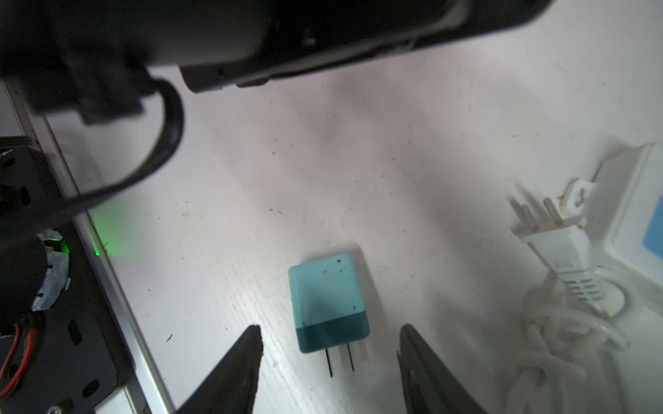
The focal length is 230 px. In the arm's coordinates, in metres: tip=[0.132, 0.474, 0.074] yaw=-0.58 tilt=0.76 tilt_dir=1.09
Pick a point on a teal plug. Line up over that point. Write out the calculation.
Teal plug: pixel (323, 291)
Spot straight below the gripper: (333, 320)
Gap right in the image ~ -0.006 m
Gap up in the image ~ 0.014 m
Image right, in the arm's axes = (cos(yaw), sin(yaw)) = (cos(-0.58), sin(-0.58)) = (0.836, -0.548)
Image up, in the arm's axes = (-sin(yaw), cos(yaw)) = (0.548, 0.836)
Move = gap right * image right + gap up * image up = -0.006 * (0.836, -0.548) + 0.014 * (0.548, 0.836) = (0.003, 0.015) m
Target = tip + move = (0.132, 0.474) + (0.003, 0.015) = (0.135, 0.489) m
Distance to move = sqrt(0.003**2 + 0.015**2) = 0.015 m
Lined up already (within 0.02 m)? 0.015 < 0.02, so yes
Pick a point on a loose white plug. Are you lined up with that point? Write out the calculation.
Loose white plug: pixel (552, 229)
Spot straight below the gripper: (333, 320)
Gap right in the image ~ 0.130 m
Gap up in the image ~ 0.047 m
Image right, in the arm's axes = (cos(yaw), sin(yaw)) = (cos(-0.58), sin(-0.58)) = (0.836, -0.548)
Image up, in the arm's axes = (-sin(yaw), cos(yaw)) = (0.548, 0.836)
Move = gap right * image right + gap up * image up = 0.130 * (0.836, -0.548) + 0.047 * (0.548, 0.836) = (0.134, -0.032) m
Target = tip + move = (0.132, 0.474) + (0.134, -0.032) = (0.266, 0.442) m
Distance to move = sqrt(0.134**2 + (-0.032)**2) = 0.138 m
Lined up (within 0.02 m)? 0.138 >= 0.02, so no
